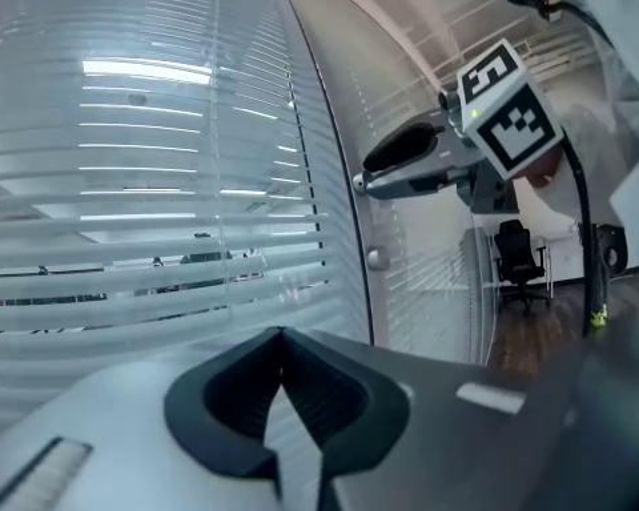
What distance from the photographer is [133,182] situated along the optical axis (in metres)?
0.100

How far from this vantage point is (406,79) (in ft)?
2.025

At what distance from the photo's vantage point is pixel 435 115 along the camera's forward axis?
0.179m

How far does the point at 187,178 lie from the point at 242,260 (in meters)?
0.080

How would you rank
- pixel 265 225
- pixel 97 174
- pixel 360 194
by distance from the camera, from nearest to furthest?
pixel 97 174 → pixel 265 225 → pixel 360 194

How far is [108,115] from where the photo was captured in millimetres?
80

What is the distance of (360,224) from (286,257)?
0.107 m

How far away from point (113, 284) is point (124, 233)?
3.5cm

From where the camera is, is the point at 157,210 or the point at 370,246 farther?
the point at 370,246

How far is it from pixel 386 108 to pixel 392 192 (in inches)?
14.24

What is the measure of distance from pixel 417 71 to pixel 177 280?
147.3cm

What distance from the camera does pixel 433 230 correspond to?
46.0 centimetres

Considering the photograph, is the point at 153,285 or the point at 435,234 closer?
the point at 153,285

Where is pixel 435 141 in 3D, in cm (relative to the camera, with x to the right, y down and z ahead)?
(11.7, -10.5, 16.9)

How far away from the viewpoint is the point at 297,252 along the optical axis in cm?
19.1

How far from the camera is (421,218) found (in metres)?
0.417

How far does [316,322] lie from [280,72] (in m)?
0.310

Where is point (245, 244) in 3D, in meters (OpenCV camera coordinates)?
(-0.060, -0.009, 0.157)

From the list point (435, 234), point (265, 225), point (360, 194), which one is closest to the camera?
point (265, 225)

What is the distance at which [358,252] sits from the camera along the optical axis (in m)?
0.245

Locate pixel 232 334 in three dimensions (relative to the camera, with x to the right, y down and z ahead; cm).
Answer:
(-6.5, 6.3, 14.1)

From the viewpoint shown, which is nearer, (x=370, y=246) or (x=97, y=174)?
(x=97, y=174)

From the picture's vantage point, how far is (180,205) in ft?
0.408
